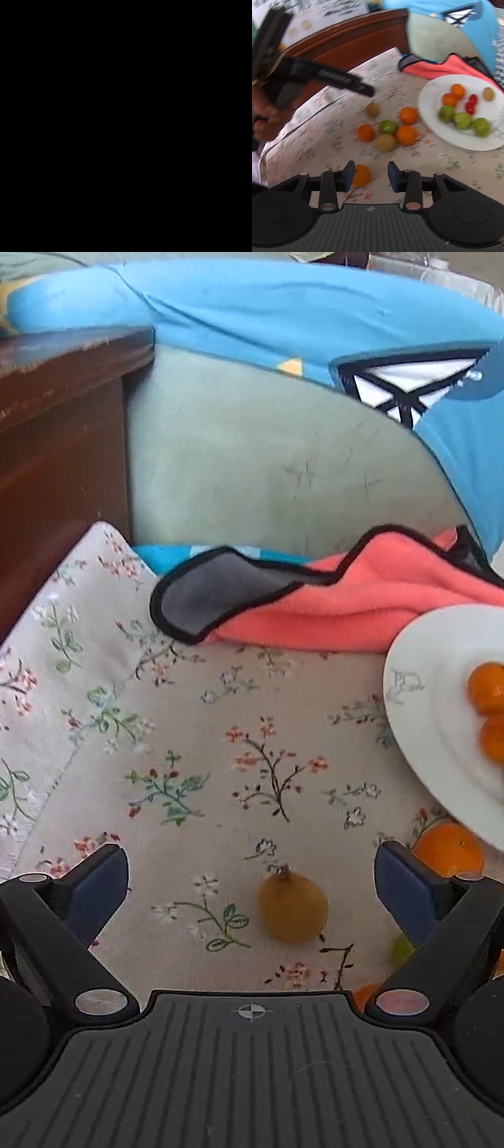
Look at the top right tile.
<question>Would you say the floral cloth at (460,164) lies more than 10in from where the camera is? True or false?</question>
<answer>false</answer>
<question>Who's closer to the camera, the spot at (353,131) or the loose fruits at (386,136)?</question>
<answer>The loose fruits at (386,136) is in front.</answer>
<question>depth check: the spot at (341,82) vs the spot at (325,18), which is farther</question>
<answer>The farther one is the spot at (325,18).</answer>
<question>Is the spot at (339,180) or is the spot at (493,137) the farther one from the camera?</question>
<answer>The spot at (493,137) is the more distant one.</answer>
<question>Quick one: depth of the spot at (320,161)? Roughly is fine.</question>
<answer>Around 9in.</answer>
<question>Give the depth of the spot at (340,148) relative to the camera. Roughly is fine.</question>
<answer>10in from the camera.</answer>
